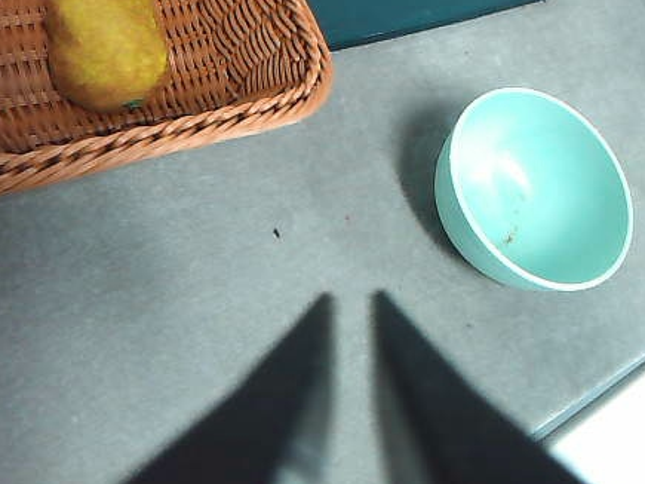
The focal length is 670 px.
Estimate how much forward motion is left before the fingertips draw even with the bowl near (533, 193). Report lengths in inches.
11.8 inches.
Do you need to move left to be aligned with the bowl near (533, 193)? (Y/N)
N.
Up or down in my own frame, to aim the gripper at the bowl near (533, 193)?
Down.
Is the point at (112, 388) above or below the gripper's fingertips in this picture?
Below.
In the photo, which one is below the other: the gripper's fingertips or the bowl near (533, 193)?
The gripper's fingertips.
